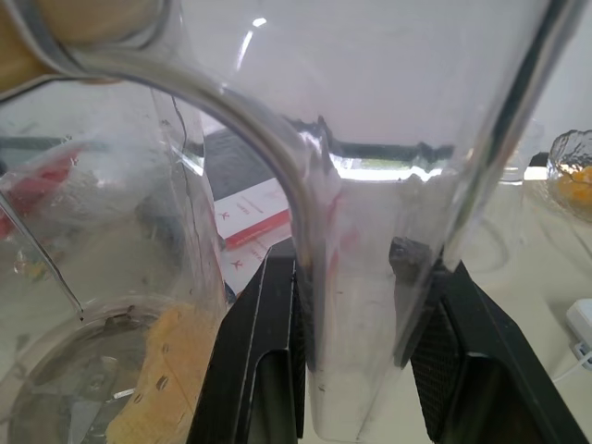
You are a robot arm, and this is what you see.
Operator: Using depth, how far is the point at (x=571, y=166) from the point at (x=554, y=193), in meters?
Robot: 0.045 m
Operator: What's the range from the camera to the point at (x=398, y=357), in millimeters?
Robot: 77 mm
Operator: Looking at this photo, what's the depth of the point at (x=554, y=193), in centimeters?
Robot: 44.3 cm
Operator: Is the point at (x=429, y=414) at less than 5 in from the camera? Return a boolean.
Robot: true
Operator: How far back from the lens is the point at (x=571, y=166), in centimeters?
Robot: 45.3 cm
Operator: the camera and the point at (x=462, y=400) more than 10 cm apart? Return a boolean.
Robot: false
